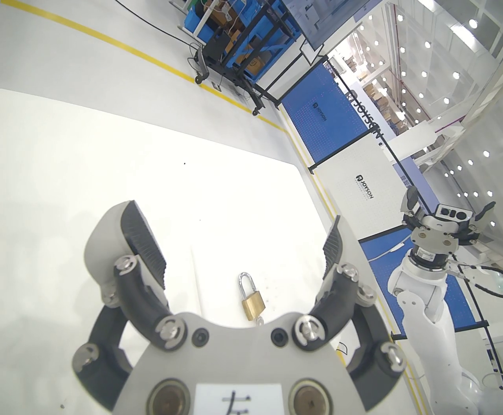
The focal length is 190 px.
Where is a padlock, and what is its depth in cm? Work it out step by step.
Position in the image: (254, 306)
Opposite edges: (241, 273), (258, 316)
Span in the image = √((258 - 241)² + (316 - 273)²) = 46 px
Physical span ≈ 7.8 cm
Depth = focal length × physical span / span in the image = 190 × 7.8 / 46 = 32.2 cm
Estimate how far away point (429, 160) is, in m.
4.515
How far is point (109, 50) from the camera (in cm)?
125.4
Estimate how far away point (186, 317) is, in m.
0.065
